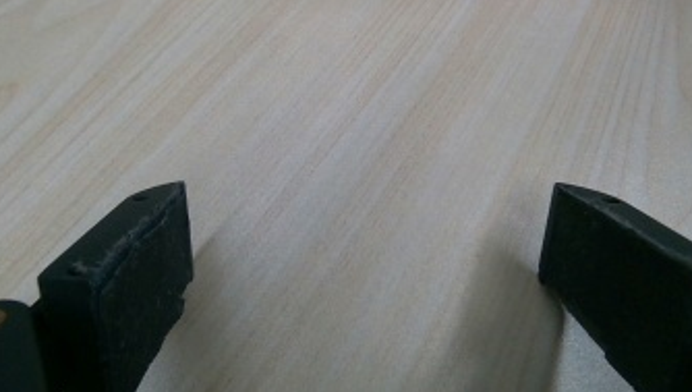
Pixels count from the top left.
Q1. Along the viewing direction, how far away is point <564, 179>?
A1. 117 mm

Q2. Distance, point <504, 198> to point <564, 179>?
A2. 17 mm

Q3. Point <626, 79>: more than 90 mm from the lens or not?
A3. yes

